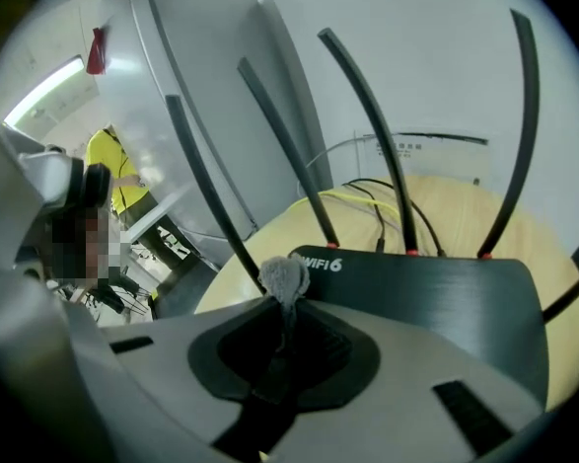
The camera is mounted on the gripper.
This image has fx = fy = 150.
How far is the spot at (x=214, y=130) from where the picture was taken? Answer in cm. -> 24.3 cm
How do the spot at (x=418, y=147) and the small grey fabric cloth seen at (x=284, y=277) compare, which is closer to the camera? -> The small grey fabric cloth seen at (x=284, y=277)
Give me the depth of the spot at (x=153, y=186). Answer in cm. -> 41.2 cm
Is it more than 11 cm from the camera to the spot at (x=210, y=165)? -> Yes
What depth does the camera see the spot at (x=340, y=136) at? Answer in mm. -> 345 mm
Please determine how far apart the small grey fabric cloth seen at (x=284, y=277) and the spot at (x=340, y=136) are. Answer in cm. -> 40.0 cm
